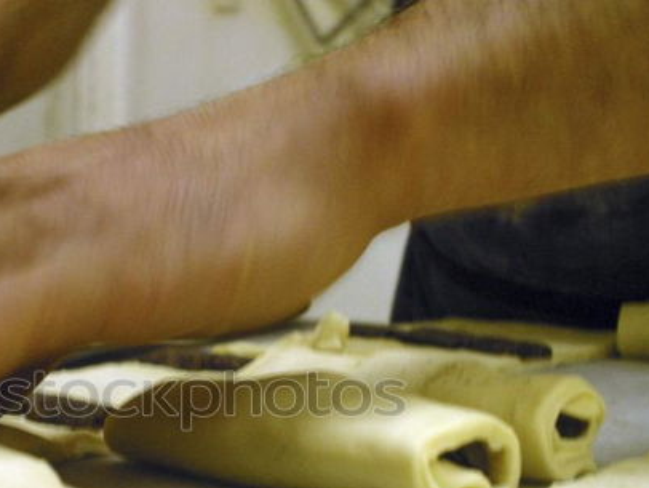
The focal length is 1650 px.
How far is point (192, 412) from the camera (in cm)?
41.0
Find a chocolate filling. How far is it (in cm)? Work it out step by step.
Position in the image: (453, 340)
Edge pixels: (349, 327), (552, 352)
Size in pixels = √((552 - 349)² + (352 - 327)²) = 205 px
Actual size ≈ 7.6 cm
Depth = focal length × actual size / size in pixels = 1650 × 7.6 / 205 = 61.2 cm
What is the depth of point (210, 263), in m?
0.364
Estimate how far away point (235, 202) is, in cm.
36.7
